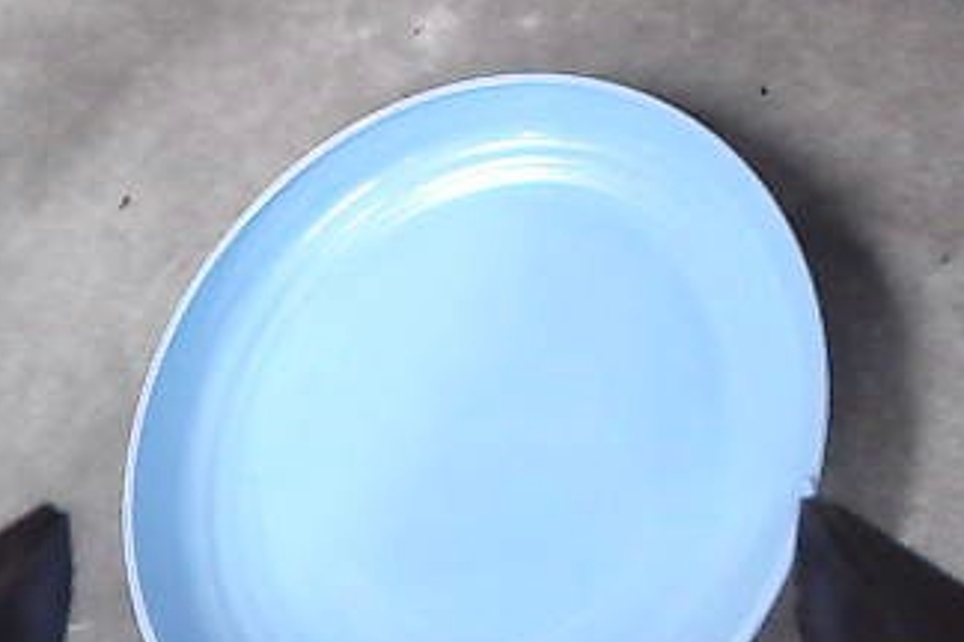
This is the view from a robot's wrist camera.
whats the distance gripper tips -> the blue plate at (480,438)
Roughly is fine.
24 cm
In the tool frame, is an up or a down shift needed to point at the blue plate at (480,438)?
down
